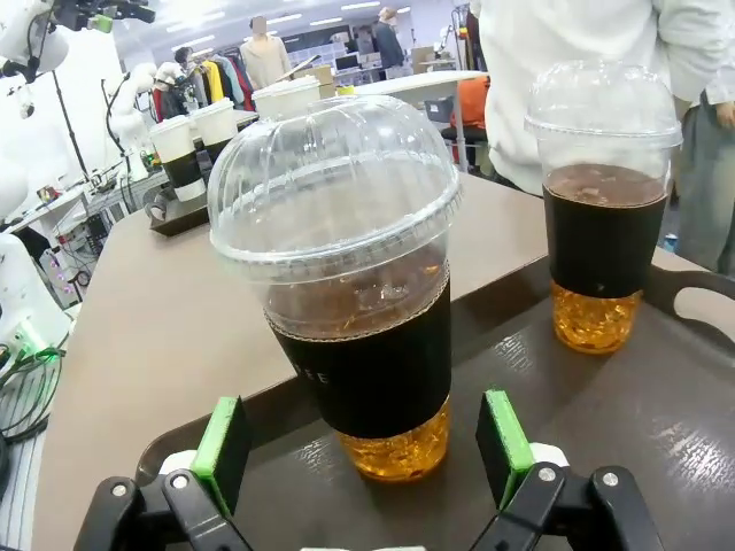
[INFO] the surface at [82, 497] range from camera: 22cm.
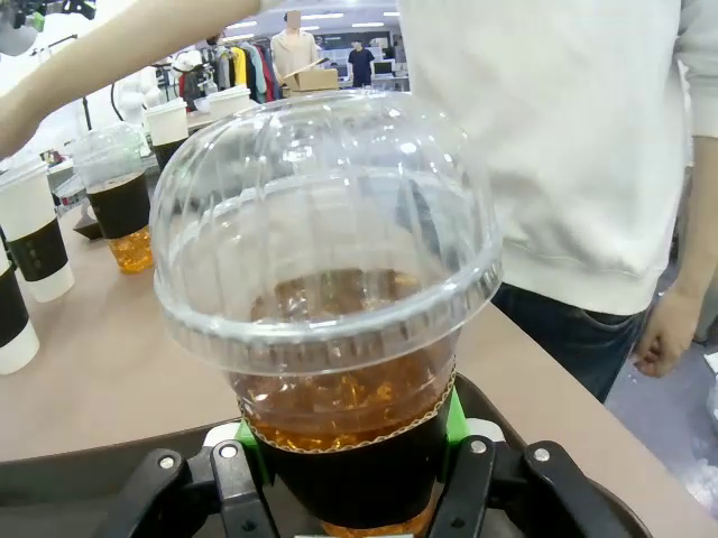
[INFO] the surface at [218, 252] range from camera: 8cm.
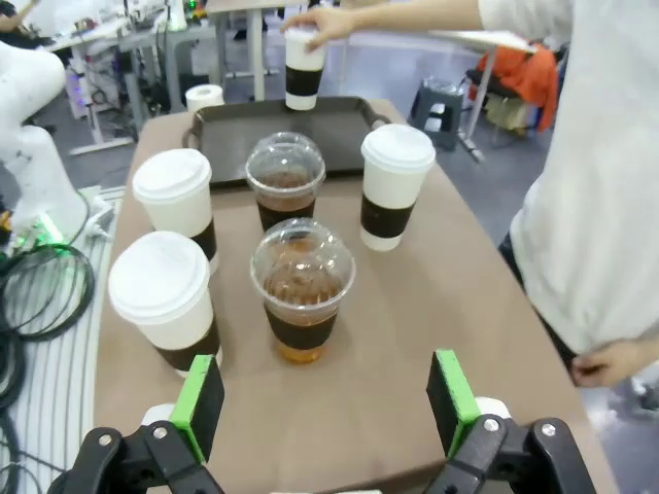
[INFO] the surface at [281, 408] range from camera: 38cm.
